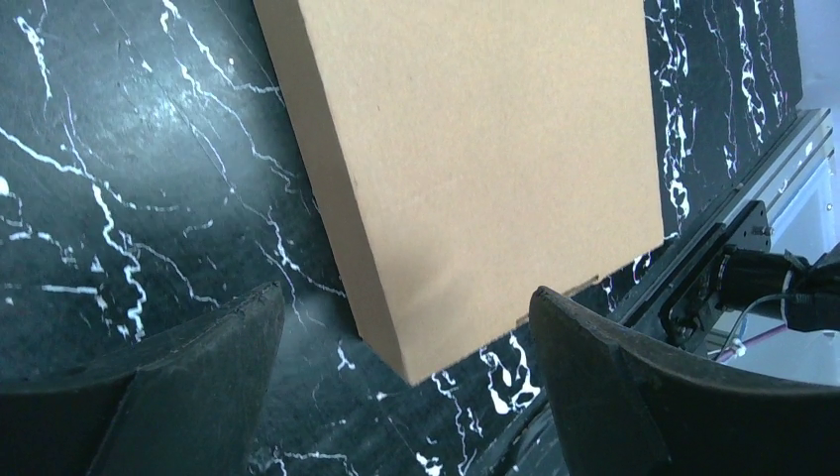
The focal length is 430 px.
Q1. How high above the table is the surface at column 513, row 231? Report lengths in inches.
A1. 2.6 inches.

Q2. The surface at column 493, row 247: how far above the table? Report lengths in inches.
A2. 2.6 inches.

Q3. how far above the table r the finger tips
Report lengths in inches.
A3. 3.3 inches.

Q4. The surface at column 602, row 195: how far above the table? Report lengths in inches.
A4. 2.7 inches.

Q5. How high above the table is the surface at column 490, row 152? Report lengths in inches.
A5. 2.6 inches.

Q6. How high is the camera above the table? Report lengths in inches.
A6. 8.3 inches.

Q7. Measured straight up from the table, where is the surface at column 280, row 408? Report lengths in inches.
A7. 0.0 inches.

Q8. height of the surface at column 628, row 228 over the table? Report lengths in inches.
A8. 2.7 inches.

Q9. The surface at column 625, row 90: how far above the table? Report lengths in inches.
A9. 2.7 inches.

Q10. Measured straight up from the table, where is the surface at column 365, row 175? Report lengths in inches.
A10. 2.5 inches.

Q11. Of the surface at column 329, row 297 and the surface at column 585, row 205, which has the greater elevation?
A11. The surface at column 585, row 205.

